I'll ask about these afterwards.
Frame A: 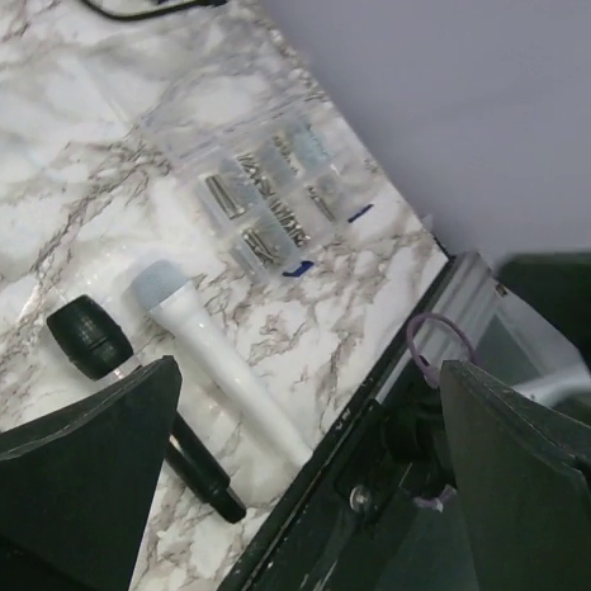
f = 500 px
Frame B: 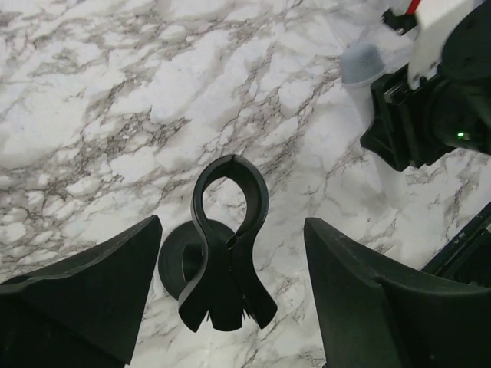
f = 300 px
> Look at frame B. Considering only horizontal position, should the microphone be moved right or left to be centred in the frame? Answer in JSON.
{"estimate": "left"}
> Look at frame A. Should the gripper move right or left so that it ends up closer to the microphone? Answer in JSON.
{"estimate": "left"}
